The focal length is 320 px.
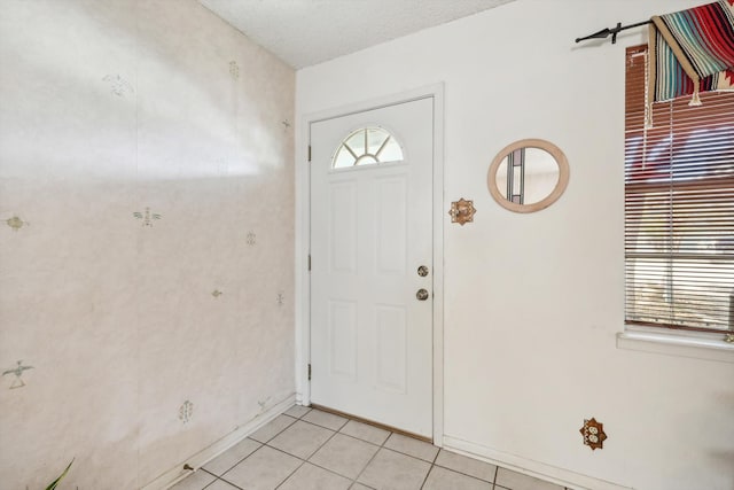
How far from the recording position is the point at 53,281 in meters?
1.21

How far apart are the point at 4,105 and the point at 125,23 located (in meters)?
0.62

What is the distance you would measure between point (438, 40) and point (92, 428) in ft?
8.39

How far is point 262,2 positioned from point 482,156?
1451 mm

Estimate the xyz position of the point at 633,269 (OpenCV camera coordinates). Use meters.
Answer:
(1.26, 0.11, 1.51)

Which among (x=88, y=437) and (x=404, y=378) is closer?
(x=88, y=437)

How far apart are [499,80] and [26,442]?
2.57 metres

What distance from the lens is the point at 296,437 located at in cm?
197

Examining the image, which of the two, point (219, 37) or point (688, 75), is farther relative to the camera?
point (219, 37)

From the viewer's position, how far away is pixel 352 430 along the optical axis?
6.70 feet

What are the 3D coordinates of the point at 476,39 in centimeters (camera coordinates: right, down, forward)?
(61, -115, 179)

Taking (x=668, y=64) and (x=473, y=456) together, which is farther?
(x=473, y=456)

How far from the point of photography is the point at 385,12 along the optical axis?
5.82 ft

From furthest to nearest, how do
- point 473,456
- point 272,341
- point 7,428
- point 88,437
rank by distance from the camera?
point 272,341 → point 473,456 → point 88,437 → point 7,428

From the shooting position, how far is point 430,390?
1921 mm

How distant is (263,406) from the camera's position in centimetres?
212

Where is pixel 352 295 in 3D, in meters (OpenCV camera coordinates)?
(-0.10, 0.34, 2.18)

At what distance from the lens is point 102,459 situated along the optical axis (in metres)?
1.34

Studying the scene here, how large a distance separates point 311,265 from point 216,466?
128cm

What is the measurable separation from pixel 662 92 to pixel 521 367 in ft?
4.64

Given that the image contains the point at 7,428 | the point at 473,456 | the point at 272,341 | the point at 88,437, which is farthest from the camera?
the point at 272,341

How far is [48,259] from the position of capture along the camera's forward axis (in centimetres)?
120

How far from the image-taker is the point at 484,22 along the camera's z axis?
1766 millimetres
